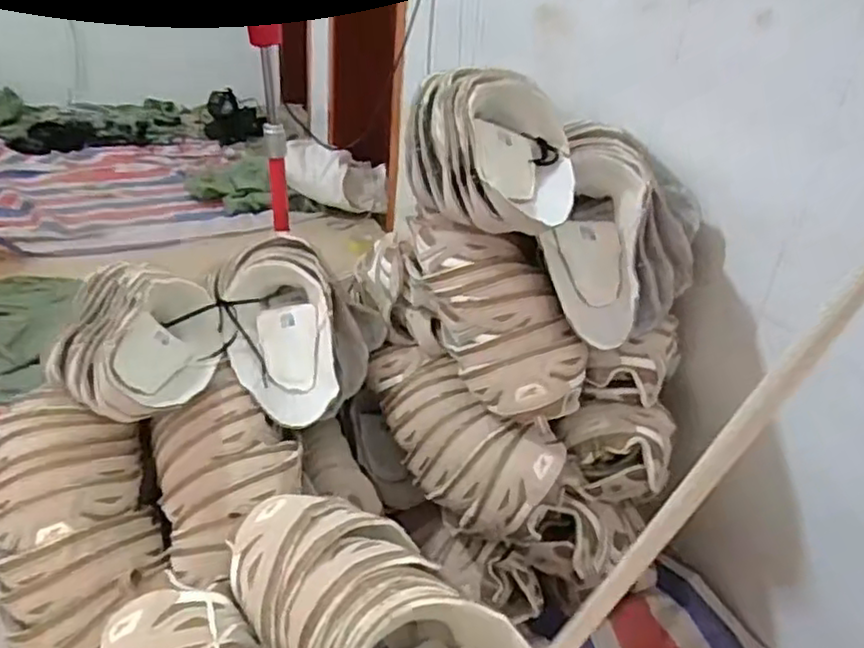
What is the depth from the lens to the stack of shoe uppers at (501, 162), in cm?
84.3
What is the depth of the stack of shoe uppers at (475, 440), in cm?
92.1
